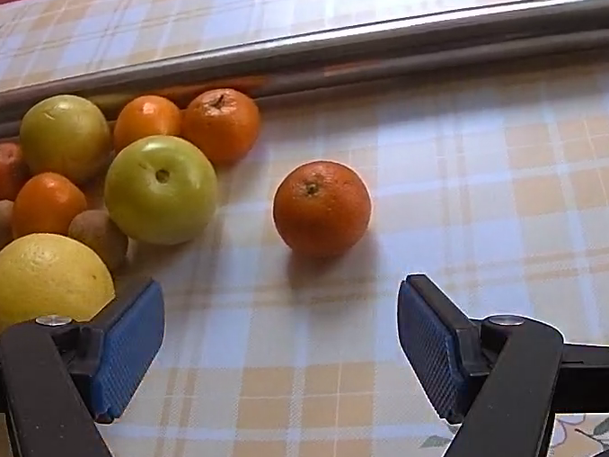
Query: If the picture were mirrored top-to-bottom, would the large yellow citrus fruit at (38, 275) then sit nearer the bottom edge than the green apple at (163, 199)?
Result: no
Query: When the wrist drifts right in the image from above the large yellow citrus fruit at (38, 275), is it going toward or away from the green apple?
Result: toward
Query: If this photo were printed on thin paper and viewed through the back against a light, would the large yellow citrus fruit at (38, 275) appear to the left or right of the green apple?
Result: right
